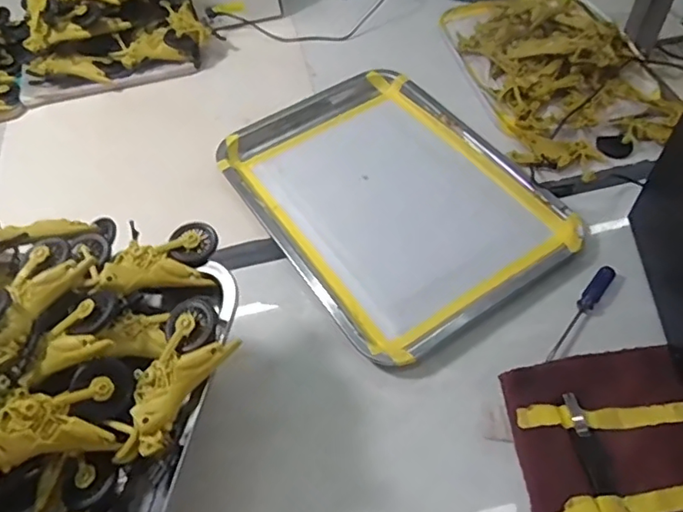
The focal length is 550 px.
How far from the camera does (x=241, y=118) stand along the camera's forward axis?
703 millimetres

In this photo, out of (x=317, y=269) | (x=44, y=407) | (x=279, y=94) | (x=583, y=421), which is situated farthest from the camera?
(x=279, y=94)

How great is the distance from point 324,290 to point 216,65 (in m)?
0.406

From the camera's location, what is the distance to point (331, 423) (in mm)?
470

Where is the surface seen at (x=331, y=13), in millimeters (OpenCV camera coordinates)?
(-14, -359, 819)

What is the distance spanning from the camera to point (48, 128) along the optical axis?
0.712 m

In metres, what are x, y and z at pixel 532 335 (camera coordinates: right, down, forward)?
(0.173, 0.072, 0.501)

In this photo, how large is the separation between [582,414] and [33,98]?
735mm

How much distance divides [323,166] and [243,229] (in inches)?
4.69

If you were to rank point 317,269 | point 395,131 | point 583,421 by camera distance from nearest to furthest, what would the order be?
point 583,421 < point 317,269 < point 395,131

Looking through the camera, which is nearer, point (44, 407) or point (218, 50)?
point (44, 407)

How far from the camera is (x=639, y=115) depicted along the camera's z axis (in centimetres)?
65.6

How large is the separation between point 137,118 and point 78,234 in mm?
341

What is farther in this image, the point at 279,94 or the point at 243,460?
the point at 279,94

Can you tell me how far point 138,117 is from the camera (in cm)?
73.8

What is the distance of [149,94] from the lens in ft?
2.431

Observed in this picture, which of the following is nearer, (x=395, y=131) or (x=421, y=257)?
(x=421, y=257)

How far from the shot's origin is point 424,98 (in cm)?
67.4

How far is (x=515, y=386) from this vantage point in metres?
0.461

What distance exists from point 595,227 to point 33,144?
671mm

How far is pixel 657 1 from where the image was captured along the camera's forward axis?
2.142 ft

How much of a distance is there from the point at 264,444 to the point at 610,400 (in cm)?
28.7

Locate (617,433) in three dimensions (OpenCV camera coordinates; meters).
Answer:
(0.218, 0.141, 0.437)
